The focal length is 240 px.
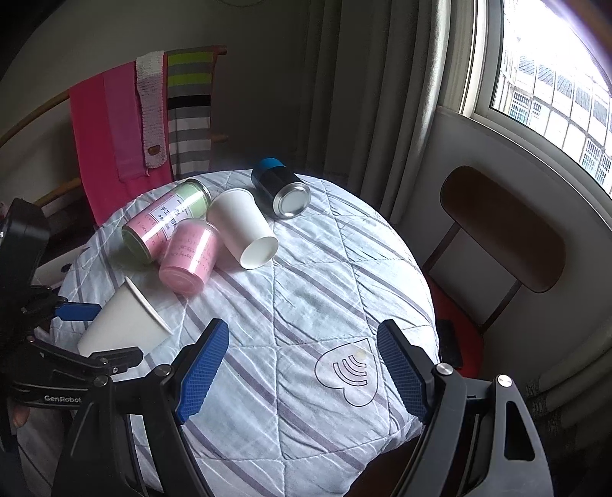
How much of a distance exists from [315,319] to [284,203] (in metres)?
0.18

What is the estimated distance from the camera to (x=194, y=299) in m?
0.25

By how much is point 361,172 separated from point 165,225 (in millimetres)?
825

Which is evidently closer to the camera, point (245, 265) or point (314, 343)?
point (314, 343)

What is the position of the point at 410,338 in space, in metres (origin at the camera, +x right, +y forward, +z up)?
(0.119, 0.232, -0.085)

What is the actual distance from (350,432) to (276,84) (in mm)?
1514

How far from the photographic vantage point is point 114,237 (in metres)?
0.31

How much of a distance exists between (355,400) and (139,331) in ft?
0.65

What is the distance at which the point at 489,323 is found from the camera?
1.834 ft

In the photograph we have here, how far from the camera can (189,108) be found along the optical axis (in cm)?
79.8

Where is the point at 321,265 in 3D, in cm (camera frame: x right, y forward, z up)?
(2.5, 29.9, -0.4)

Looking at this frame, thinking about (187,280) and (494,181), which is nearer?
(187,280)

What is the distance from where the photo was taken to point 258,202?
1.300 ft

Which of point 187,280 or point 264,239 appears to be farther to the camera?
point 264,239

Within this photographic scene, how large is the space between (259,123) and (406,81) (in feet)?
3.02

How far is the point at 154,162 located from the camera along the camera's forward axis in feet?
2.77

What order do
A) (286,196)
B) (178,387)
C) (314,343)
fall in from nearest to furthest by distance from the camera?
(178,387) < (314,343) < (286,196)

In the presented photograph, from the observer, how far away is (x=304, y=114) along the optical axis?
3.500 ft

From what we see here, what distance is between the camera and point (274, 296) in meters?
0.26

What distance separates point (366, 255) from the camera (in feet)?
1.05

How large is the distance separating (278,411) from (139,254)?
25.6 cm

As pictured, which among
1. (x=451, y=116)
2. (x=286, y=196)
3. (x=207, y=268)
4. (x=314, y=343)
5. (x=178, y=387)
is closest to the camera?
(x=178, y=387)

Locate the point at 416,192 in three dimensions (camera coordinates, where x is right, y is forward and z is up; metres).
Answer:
(0.427, 0.786, 0.262)
